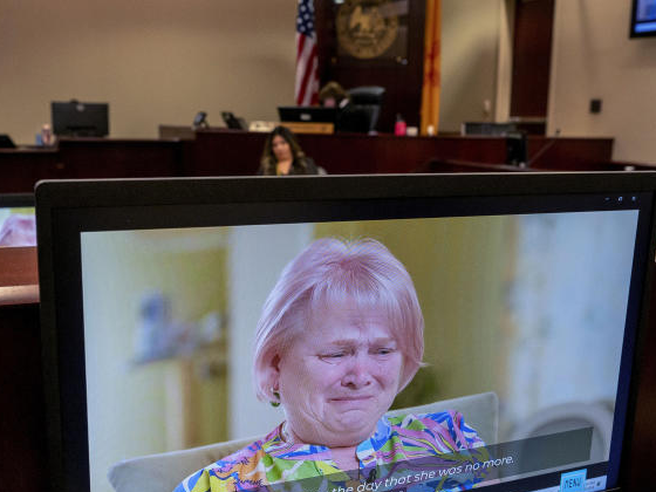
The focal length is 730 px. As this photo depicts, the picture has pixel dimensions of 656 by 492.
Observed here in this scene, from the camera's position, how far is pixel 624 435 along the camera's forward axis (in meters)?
0.85

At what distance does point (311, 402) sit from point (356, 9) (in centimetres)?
737

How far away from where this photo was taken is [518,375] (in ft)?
2.51

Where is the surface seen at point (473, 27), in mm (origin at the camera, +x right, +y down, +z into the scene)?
(1451, -2172, 7350)

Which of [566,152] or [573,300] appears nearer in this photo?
[573,300]

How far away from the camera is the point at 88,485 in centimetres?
61

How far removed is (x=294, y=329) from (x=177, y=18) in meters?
7.78

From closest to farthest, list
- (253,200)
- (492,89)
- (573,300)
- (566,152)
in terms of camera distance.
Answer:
(253,200) < (573,300) < (566,152) < (492,89)

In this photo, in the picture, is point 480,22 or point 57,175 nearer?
point 57,175

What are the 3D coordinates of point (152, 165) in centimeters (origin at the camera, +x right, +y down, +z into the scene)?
(-143, -65, 597)

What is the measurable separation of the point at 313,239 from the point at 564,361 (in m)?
0.34

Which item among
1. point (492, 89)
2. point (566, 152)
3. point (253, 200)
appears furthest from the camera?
point (492, 89)

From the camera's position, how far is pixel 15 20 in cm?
722

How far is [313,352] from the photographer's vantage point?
26.0 inches

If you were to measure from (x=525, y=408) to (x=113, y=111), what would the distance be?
750cm

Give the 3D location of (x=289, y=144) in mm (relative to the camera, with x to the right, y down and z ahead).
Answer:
(-215, -571, 4138)

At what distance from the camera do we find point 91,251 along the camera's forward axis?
1.85ft

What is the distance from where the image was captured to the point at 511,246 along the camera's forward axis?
735 mm

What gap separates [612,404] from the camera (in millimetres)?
836

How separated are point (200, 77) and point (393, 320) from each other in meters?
7.70

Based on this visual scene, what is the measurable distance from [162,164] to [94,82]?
84.9 inches

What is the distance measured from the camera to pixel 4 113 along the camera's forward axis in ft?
23.8

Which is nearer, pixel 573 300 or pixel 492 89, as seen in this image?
pixel 573 300
